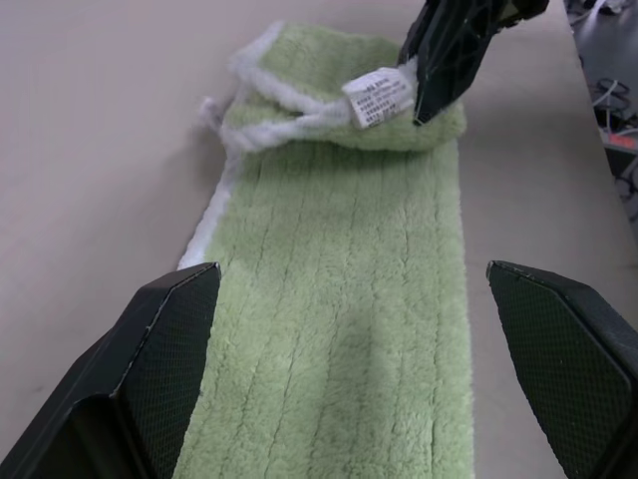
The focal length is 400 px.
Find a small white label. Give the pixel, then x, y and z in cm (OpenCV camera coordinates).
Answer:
(379, 97), at (2.5, -5.9, 16.2)

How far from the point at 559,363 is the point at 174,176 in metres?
0.18

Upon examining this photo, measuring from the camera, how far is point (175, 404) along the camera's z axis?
2.84 inches

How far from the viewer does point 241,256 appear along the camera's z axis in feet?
0.51

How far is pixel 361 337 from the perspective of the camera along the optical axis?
13.5 centimetres

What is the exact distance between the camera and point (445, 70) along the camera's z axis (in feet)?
0.52

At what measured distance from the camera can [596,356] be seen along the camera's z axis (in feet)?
0.20

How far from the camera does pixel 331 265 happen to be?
155 millimetres

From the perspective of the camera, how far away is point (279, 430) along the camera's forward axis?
0.12 m

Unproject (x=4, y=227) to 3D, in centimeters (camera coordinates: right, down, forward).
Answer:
(-14.4, -0.6, 17.8)

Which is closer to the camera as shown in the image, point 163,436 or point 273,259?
point 163,436

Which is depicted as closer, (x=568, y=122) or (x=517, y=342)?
(x=517, y=342)

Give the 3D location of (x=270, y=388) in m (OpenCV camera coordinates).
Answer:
(-0.015, 0.047, 0.124)

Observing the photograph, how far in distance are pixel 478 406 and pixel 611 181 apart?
145 mm

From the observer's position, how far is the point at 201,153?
204 millimetres

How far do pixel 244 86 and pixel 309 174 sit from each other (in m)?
0.06

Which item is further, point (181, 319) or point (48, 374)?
point (48, 374)
